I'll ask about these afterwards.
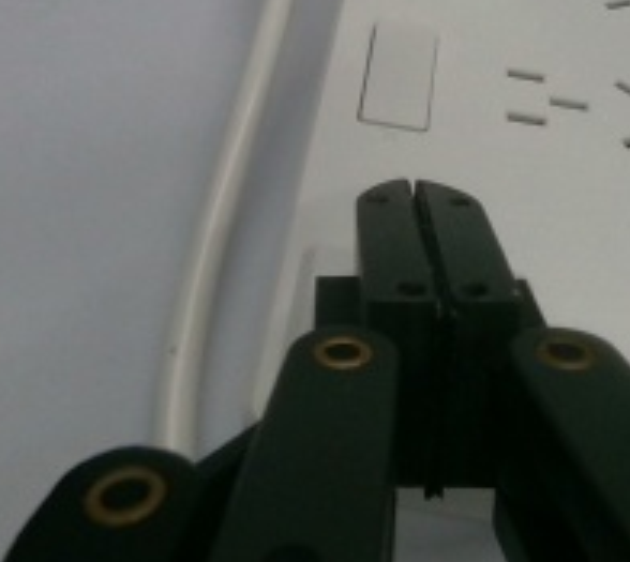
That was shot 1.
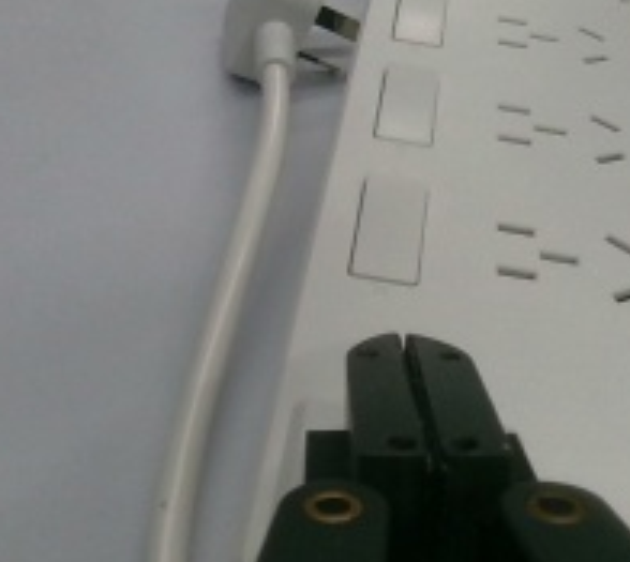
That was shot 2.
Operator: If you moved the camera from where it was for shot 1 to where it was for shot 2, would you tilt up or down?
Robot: Up.
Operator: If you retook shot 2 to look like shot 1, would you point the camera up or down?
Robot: Down.
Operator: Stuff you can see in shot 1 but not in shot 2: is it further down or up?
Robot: Down.
